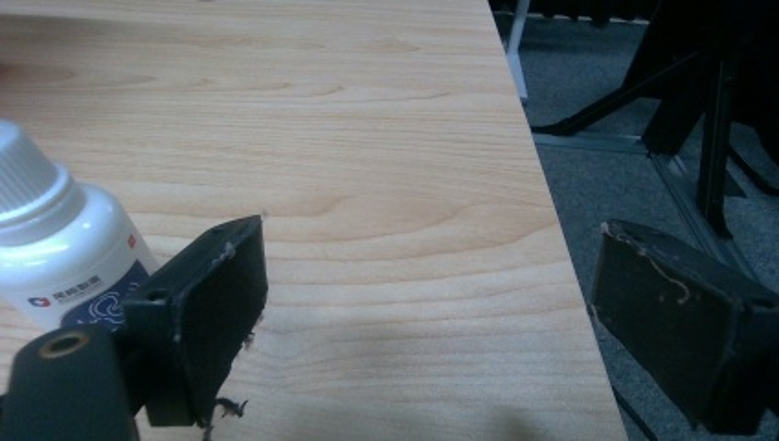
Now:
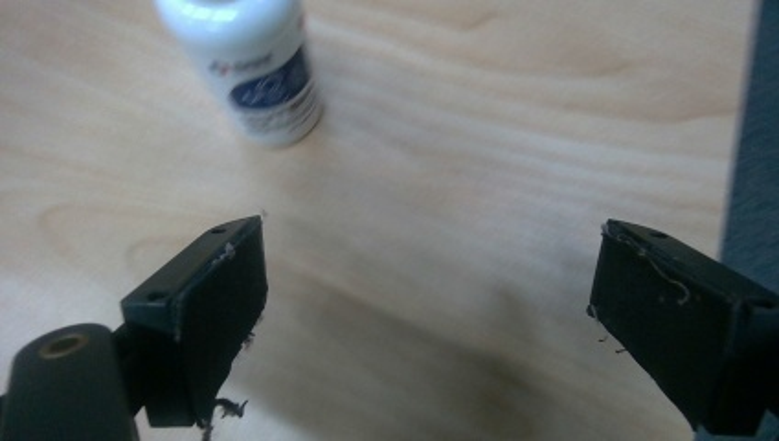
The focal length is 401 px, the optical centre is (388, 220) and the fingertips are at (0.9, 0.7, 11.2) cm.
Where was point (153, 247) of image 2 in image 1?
out of view
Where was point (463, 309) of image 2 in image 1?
out of view
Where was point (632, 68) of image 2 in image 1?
[465, 210]
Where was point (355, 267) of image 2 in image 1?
out of view
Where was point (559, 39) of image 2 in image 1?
[399, 203]
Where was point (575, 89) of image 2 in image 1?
[424, 237]
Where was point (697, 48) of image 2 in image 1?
[508, 184]
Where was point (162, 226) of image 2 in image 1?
out of view
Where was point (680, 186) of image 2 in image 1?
[540, 292]
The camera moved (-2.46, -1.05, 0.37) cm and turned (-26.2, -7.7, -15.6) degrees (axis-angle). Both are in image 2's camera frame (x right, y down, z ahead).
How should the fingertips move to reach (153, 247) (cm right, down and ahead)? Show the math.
Same point in image 1: out of view, so can't triangulate
Depth ≈ 11.8 cm
Right of the camera = (x - centre x) * depth / focal length = (153 - 388) * 11.8 / 401 = -6.9 cm
Down from the camera = (y - centre y) * depth / focal length = (247 - 220) * 11.8 / 401 = 0.8 cm
Offset = (right, down, depth) - fingertips = (-6.9, 0.8, 11.8) - (0.9, 0.7, 11.2) = (-7.8, 0.1, 0.6) cm
Is that point where the fingertips would close? no
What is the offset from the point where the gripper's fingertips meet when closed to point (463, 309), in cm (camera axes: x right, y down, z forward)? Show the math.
Same point in image 1: out of view, so can't triangulate
Depth ≈ 11.8 cm
Right of the camera = (x - centre x) * depth / focal length = (463 - 388) * 11.8 / 401 = 2.2 cm
Down from the camera = (y - centre y) * depth / focal length = (309 - 220) * 11.8 / 401 = 2.6 cm
Offset = (right, down, depth) - fingertips = (2.2, 2.6, 11.8) - (0.9, 0.7, 11.2) = (1.3, 1.9, 0.6) cm
Is that point where the fingertips would close? no
